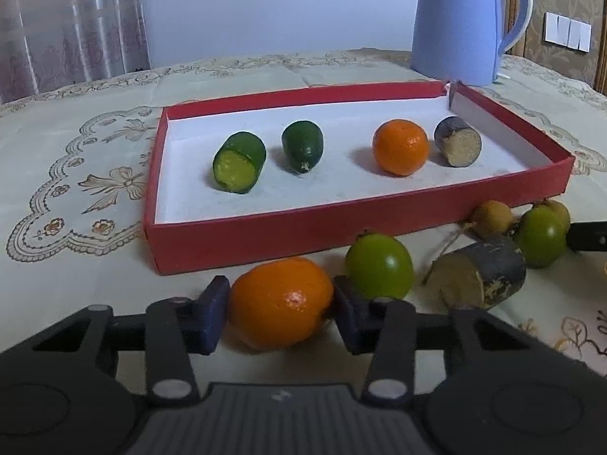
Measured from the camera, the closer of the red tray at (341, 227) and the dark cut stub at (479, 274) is the dark cut stub.
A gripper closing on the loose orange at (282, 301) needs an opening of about 39mm.
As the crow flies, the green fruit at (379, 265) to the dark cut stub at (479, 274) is 46mm.
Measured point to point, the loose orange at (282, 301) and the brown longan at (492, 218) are 148mm apart.
